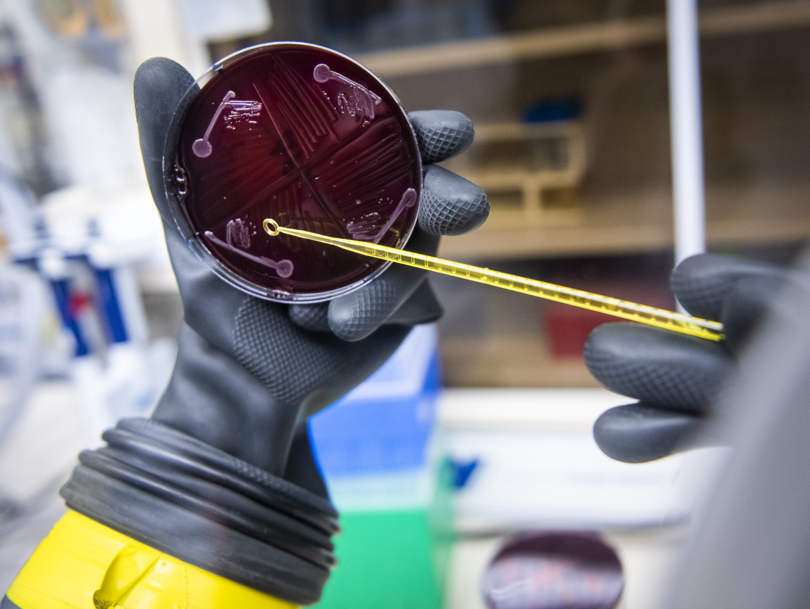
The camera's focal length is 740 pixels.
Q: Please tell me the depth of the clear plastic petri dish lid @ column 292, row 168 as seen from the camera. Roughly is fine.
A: 10 in.
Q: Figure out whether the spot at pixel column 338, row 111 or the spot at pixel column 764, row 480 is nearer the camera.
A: The spot at pixel column 764, row 480.
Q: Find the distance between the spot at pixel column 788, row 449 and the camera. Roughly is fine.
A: 5 in.
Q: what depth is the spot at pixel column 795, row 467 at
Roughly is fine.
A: 5 in.
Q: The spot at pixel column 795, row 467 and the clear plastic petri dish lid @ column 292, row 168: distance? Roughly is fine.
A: 7 in.
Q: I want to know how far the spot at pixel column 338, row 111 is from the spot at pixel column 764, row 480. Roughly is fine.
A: 7 in.
